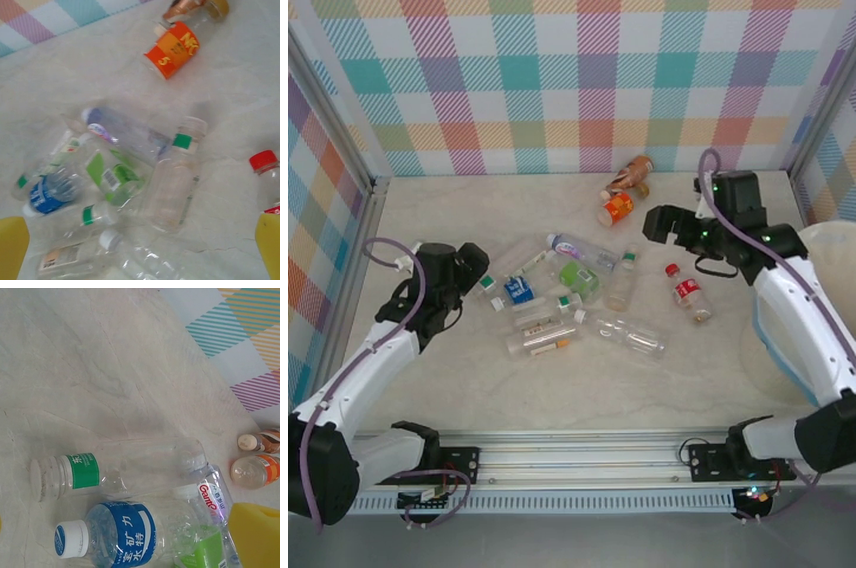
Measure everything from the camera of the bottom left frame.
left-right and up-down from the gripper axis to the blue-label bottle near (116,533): right by 0.3 cm, down by 10.1 cm
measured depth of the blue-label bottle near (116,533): 20.3 cm
